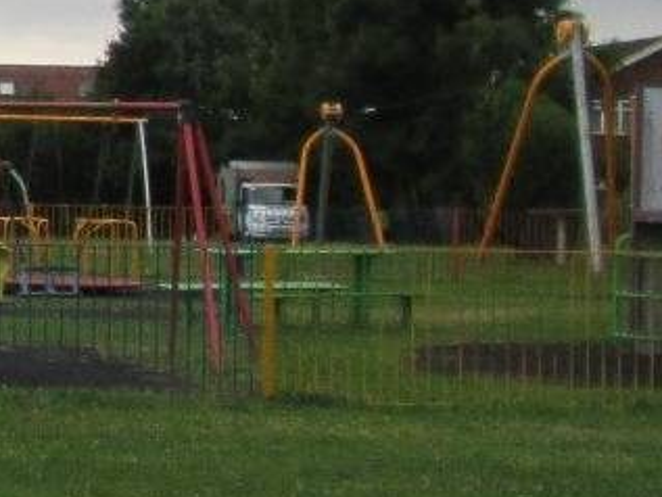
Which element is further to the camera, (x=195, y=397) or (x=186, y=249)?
(x=186, y=249)

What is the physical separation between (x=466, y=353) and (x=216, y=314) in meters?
2.36

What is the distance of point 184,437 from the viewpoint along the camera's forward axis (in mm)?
14363

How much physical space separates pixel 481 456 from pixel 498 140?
50.6 meters

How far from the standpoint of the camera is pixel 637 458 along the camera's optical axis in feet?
46.3

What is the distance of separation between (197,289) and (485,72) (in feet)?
148

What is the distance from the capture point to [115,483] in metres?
12.4

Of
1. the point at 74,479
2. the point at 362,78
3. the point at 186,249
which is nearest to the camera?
the point at 74,479

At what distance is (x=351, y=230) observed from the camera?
53.9 metres

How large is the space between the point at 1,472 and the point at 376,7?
57747 millimetres

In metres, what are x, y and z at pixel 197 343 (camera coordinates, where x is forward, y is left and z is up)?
(20.80, 1.16, -0.83)

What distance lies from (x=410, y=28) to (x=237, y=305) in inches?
2009

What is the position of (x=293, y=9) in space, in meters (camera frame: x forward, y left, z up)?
(73.94, 1.16, 7.41)

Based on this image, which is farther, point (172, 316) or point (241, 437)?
point (172, 316)

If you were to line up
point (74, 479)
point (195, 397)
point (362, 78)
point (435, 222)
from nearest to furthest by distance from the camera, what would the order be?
point (74, 479)
point (195, 397)
point (435, 222)
point (362, 78)

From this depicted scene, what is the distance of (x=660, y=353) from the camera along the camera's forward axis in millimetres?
19975

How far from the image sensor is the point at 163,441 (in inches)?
557

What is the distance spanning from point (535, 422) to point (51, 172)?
171 feet

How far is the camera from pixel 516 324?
2013 centimetres

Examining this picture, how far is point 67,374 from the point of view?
17361mm

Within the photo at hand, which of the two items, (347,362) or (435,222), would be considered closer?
(347,362)

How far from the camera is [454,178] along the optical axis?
67817 millimetres

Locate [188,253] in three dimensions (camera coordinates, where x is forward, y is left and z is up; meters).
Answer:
(28.09, 1.67, -0.06)
